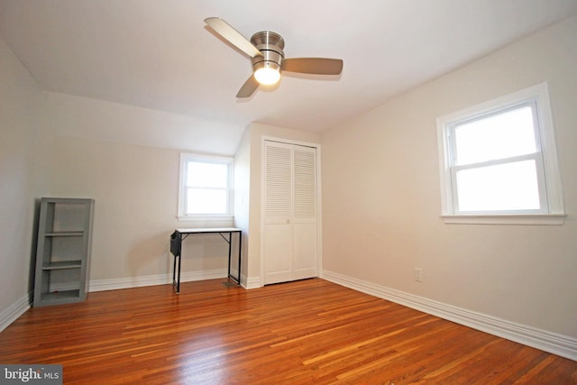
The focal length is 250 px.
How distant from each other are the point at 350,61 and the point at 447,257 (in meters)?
2.21

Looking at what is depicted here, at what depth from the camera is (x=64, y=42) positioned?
2.16m

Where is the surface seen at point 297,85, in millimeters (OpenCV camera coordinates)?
(99, -1234, 2879)

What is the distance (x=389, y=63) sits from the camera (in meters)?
2.49

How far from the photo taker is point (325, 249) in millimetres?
4199

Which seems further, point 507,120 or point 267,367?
point 507,120

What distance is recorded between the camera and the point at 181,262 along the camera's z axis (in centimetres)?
396

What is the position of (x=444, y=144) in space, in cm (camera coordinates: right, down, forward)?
(167, -51, 267)

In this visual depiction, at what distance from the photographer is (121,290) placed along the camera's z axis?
11.4 feet

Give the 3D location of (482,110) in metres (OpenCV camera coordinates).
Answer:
(1.85, -0.78, 2.38)

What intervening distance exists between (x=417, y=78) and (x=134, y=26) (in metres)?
2.76

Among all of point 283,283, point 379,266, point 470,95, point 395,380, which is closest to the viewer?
point 395,380

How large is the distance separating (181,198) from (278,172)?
63.9 inches

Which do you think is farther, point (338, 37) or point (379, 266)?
point (379, 266)

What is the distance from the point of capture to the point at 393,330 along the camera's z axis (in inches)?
90.0

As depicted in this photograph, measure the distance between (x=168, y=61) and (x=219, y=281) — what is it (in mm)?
3102

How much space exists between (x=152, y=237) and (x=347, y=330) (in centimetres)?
310

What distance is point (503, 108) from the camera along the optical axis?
2271mm

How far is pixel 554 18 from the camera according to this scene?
6.31 feet

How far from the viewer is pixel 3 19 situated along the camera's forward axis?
1.92 metres

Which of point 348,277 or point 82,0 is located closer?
point 82,0

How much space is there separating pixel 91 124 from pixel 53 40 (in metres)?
1.48

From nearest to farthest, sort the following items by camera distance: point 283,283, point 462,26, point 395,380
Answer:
1. point 395,380
2. point 462,26
3. point 283,283
